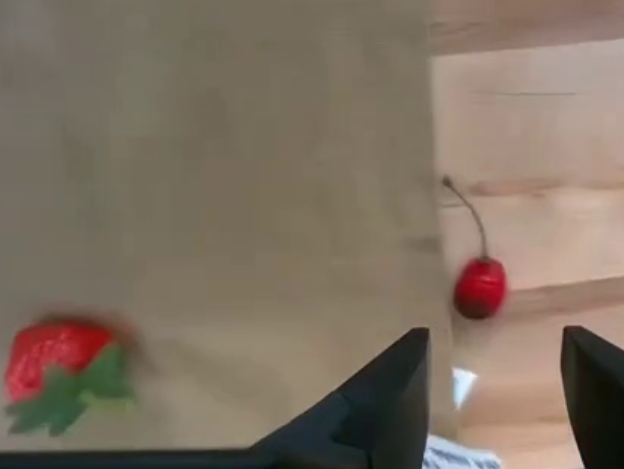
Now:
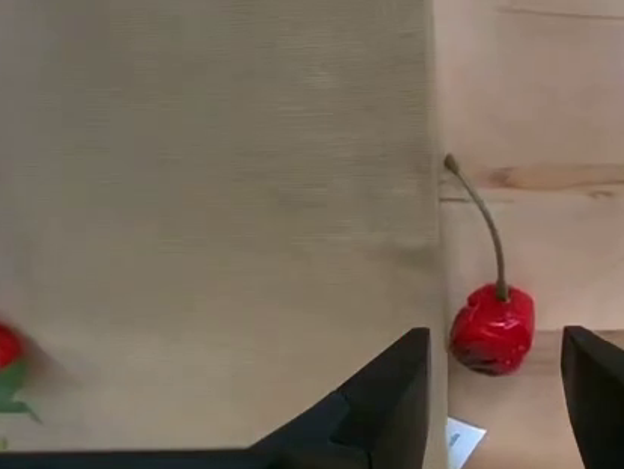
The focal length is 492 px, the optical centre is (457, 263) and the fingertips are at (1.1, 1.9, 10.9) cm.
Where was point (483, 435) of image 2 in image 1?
[476, 379]
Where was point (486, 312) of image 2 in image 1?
[475, 277]
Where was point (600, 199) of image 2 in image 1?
[538, 199]
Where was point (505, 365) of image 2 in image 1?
[493, 307]
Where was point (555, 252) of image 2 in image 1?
[515, 234]
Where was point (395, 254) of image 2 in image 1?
[411, 244]
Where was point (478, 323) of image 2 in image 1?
[471, 284]
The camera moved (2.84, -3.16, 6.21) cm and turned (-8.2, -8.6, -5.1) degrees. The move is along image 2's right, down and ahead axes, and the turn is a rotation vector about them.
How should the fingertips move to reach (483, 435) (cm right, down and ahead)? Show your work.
Match in image 1: (476, 379)
Lens distortion: small
With the camera's turn undone = (476, 379) rotated by (8.2, 8.6, 5.1) degrees = (542, 312)
Parallax in y = 312 − 435 = -123 px
Pixels from centre = 312 − 263 = 49 px
Depth = (focal length × move down − pixels from centre × move ahead) ÷ parallax = (492 × (-3.16) − 49 × 6.21) ÷ (-123) = (-1554.72 − 304.29) ÷ (-123) = -1859.01 ÷ (-123) = 15.1 cm
Right of the camera = (x − centre x) × depth ÷ focal length = (483 − 457) × 15.1 ÷ 492 = 0.8 cm
Down from the camera = (y − centre y) × depth ÷ focal length = (435 − 263) × 15.1 ÷ 492 = 5.3 cm
From the fingertips = (right, down, depth) − fingertips = (0.8, 5.3, 15.1) − (1.1, 1.9, 10.9) = (-0.3, 3.4, 4.2) cm
Is that point where the fingertips would close? no
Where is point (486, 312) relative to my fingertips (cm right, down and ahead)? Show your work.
Match in image 1: (475, 277)
Lens distortion: small
With the camera's turn undone = (475, 277) rotated by (8.2, 8.6, 5.1) degrees = (552, 211)
Parallax in y = 211 − 312 = -101 px
Pixels from centre = 211 − 263 = -52 px
Depth = (focal length × move down − pixels from centre × move ahead) ÷ parallax = (492 × (-3.16) − (-52) × 6.21) ÷ (-101) = (-1554.72 − (-322.92)) ÷ (-101) = -1231.8 ÷ (-101) = 12.2 cm
Right of the camera = (x − centre x) × depth ÷ focal length = (486 − 457) × 12.2 ÷ 492 = 0.7 cm
Down from the camera = (y − centre y) × depth ÷ focal length = (312 − 263) × 12.2 ÷ 492 = 1.2 cm
From the fingertips = (right, down, depth) − fingertips = (0.7, 1.2, 12.2) − (1.1, 1.9, 10.9) = (-0.4, -0.7, 1.3) cm
Is that point where the fingertips would close? maybe
